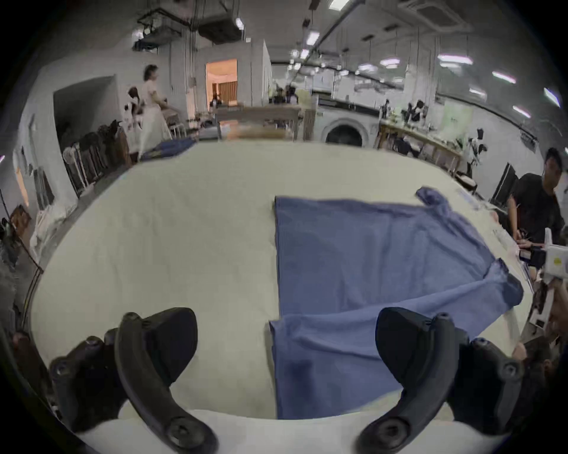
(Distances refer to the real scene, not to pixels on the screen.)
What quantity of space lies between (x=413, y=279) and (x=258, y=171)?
47.7 centimetres

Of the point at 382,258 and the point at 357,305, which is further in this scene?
the point at 382,258

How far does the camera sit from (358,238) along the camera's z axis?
280 mm

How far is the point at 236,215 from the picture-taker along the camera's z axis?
12.93 inches

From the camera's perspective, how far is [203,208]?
34.0 cm

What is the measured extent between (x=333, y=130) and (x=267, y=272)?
1.410m

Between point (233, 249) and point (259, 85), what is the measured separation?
6.256 m

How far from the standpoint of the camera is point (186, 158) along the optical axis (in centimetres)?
59.3

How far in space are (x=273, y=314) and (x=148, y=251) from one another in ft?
0.807

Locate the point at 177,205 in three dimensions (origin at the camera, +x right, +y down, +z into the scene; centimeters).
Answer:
(-25.3, -5.3, 34.6)

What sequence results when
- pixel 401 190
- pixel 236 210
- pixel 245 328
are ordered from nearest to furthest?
pixel 245 328 < pixel 236 210 < pixel 401 190

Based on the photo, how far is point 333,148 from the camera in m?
0.782

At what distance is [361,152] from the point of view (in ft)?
2.576

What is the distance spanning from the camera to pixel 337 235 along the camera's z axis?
0.285m

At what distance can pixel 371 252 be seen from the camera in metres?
0.259

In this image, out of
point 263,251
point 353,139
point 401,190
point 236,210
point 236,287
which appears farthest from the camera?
point 353,139

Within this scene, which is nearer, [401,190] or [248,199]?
[248,199]

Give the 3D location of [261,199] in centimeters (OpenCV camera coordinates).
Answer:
(-5.1, -6.3, 37.4)

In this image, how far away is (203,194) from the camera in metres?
0.384

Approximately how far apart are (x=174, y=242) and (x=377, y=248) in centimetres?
36.2

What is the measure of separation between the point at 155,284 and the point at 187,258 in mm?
68

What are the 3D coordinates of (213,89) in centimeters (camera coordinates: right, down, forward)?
(-240.9, -471.6, 415.2)

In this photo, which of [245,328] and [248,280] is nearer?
[245,328]
